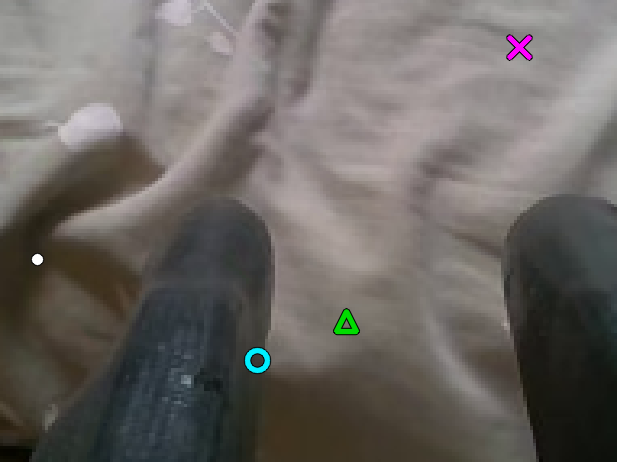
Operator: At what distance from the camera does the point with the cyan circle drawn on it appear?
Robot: Roughly 80 mm
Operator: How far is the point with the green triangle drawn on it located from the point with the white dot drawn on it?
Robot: Roughly 113 mm
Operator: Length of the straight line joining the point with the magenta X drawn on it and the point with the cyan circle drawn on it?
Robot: Roughly 255 mm
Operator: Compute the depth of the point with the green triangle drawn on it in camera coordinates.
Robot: Roughly 275 mm
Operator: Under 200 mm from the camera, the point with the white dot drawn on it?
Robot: No
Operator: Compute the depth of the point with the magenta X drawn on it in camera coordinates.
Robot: Roughly 304 mm
